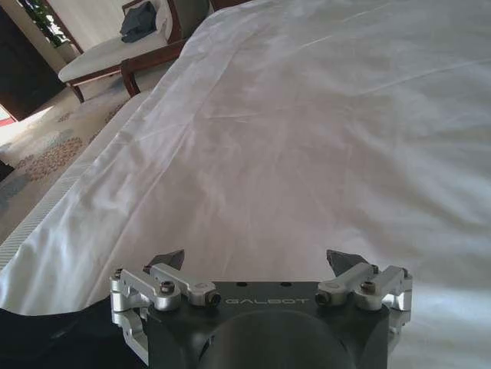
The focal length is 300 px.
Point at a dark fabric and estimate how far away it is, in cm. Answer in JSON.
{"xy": [139, 23], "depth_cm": 281.0}
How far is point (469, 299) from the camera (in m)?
0.253
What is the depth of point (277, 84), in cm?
63.4
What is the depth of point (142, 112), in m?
0.847
